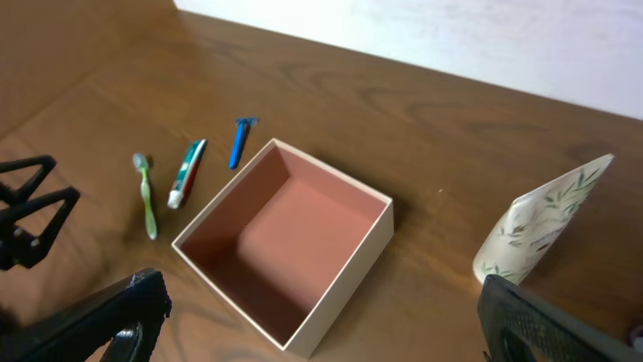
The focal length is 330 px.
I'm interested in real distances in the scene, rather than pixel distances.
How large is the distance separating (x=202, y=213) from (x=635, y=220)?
20.58 inches

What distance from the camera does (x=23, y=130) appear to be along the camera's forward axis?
77.0 cm

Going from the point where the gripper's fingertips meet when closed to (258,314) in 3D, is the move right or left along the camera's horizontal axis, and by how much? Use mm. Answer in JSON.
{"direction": "left", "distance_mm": 76}

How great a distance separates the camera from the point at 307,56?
0.70 metres

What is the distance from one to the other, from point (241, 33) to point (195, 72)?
0.523ft

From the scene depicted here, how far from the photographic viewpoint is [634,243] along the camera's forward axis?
37.1 centimetres

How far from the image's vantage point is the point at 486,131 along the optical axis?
1.633 feet

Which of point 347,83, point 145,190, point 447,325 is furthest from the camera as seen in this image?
point 347,83

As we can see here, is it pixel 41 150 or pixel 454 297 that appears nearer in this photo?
pixel 454 297

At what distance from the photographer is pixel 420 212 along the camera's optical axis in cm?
44.7

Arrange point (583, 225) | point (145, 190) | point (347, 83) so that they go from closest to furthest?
point (583, 225), point (145, 190), point (347, 83)

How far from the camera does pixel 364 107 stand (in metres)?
0.58

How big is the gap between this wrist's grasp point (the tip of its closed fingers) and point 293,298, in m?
0.34

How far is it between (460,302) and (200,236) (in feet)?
1.08

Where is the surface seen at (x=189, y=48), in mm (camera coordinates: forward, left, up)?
(821, 327, 331)

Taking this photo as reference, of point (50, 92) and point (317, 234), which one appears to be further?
point (50, 92)

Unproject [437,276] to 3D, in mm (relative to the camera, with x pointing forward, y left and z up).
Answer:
(396, -145, -118)

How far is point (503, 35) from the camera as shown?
472 mm

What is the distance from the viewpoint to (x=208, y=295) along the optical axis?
1.455ft

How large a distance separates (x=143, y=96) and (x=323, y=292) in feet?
2.06

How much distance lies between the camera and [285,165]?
49.3 cm

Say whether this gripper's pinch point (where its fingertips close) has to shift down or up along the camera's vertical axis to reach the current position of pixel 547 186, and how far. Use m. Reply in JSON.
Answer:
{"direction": "up", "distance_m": 0.030}

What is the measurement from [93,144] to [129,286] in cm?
74.8

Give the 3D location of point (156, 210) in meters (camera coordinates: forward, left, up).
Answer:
(0.547, 0.273, -0.052)

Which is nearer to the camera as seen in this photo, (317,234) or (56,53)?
(317,234)

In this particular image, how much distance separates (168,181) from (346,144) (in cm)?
32.1

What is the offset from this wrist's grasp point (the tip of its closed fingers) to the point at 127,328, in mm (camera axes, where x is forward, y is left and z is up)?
(-15, 47, -2)
